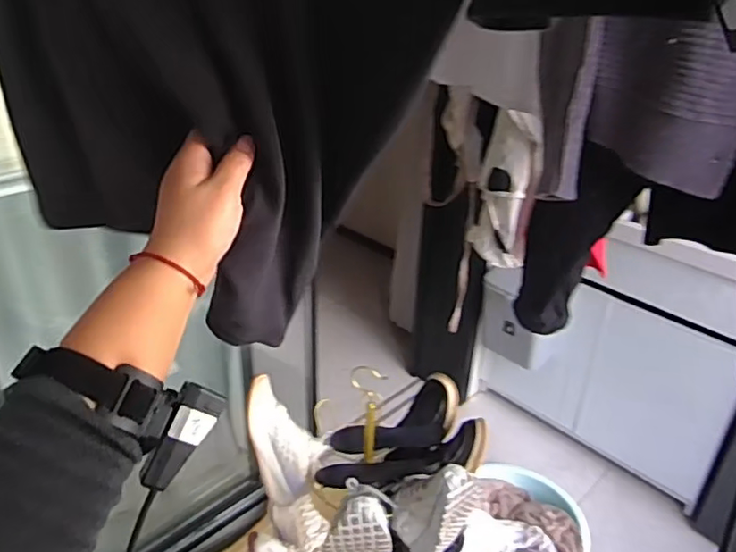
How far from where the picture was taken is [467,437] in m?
1.081

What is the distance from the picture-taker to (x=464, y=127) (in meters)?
1.287

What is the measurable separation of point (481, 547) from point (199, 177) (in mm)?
1232

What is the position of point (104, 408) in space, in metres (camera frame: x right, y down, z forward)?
(-0.150, 0.075, 0.337)

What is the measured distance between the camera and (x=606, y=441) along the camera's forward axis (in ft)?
6.592

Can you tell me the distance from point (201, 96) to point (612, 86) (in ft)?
1.861

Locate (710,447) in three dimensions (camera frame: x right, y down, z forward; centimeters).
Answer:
(99.9, 49.9, 172.7)

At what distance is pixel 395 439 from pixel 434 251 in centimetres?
98.3

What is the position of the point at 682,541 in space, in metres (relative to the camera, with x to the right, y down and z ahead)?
(0.992, 0.837, 1.865)

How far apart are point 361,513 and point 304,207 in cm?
57.0

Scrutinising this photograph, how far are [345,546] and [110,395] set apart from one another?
0.660 metres

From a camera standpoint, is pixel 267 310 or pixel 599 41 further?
pixel 599 41

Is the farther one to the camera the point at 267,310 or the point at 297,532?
the point at 297,532

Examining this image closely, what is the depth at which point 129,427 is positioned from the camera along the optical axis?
34.7cm

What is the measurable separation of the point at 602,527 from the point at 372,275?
136.2 cm

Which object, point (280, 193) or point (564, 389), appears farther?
point (564, 389)

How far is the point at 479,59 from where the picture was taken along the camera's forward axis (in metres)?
1.110

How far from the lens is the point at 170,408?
0.380 m

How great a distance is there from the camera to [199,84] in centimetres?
38.7

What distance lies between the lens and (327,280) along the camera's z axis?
2.753 metres

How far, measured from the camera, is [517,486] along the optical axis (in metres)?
1.574

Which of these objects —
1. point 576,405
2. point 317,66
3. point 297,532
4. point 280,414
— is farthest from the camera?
point 576,405

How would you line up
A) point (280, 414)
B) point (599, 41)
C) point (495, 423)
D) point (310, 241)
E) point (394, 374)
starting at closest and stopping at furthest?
point (310, 241)
point (599, 41)
point (280, 414)
point (495, 423)
point (394, 374)
